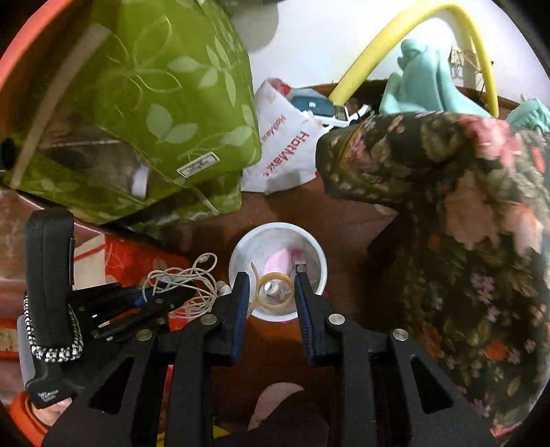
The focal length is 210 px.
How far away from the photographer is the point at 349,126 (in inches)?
8.28

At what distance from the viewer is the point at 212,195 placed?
1.805 ft

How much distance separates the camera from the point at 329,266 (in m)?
0.56

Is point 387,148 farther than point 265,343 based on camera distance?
No

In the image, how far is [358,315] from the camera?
49.8 centimetres

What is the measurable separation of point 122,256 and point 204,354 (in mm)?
451

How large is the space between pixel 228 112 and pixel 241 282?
0.635ft

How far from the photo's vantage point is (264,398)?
0.39 metres

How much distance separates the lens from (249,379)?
0.52m

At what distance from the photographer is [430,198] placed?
0.16 m

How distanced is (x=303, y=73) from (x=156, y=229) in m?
0.76

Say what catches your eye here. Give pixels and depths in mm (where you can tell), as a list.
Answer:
- floral bedspread (464, 206)
- white plastic bag (285, 150): 504 mm
- yellow hoop (395, 38)
- yellowish tape ring (275, 292)

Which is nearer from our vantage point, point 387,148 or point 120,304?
point 120,304

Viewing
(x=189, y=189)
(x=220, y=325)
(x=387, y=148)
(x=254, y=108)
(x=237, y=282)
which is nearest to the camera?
(x=220, y=325)

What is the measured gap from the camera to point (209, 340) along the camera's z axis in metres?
0.07

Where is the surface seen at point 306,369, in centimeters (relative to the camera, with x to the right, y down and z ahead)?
(10.7, 39.6, 49.3)

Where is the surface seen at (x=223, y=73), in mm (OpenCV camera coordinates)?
(-49, -170, 186)

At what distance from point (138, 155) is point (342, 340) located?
13.33 inches
